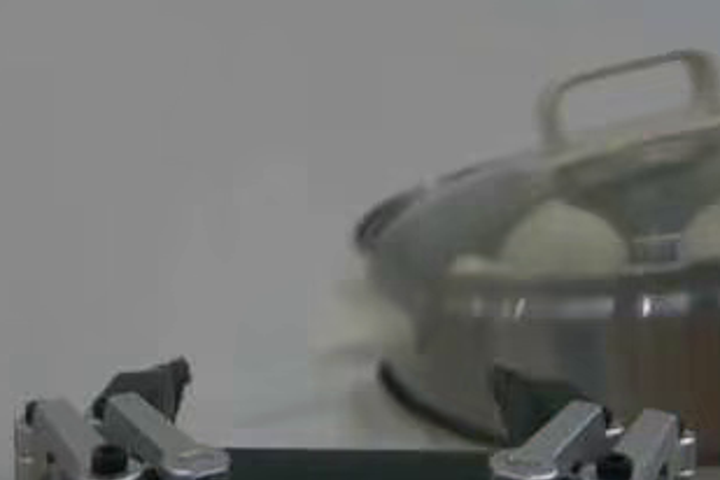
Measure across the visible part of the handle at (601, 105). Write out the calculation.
True span ≈ 17.9 cm
Edge pixels: (536, 119), (718, 82)
Span in the image = √((718 - 536)² + (119 - 82)²) = 186 px
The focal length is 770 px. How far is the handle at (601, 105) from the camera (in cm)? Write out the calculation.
Distance = focal length · true span / span in the image = 770 · 17.9 / 186 = 74.1 cm
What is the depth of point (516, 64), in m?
0.699
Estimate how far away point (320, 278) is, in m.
0.698
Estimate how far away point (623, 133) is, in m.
0.711
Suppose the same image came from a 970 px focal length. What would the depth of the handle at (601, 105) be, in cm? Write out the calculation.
Distance = focal length · true span / span in the image = 970 · 17.9 / 186 = 93.3 cm
